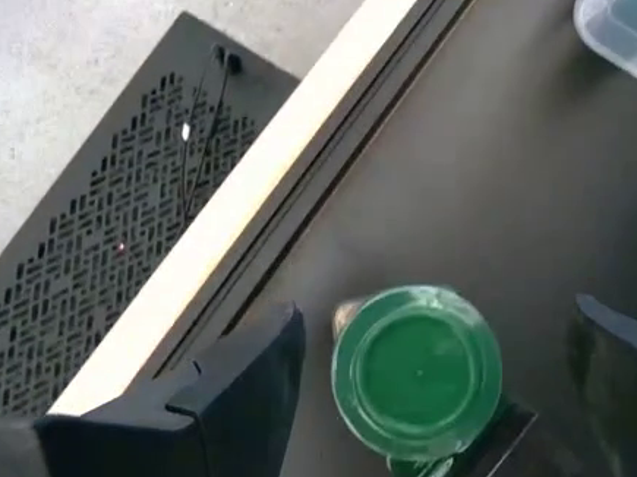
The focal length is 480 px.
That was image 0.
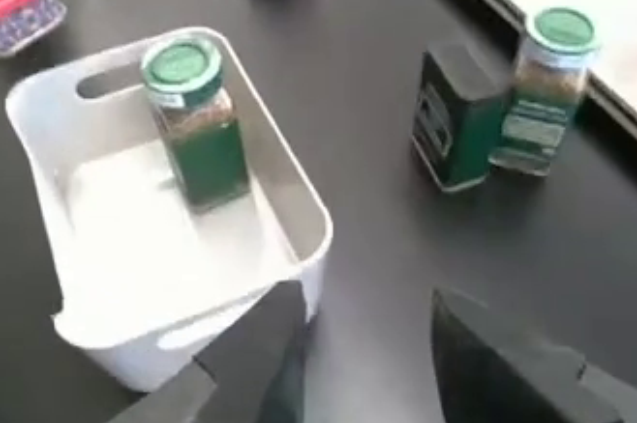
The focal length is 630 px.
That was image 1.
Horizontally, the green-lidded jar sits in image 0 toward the right.
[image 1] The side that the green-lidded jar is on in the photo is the left.
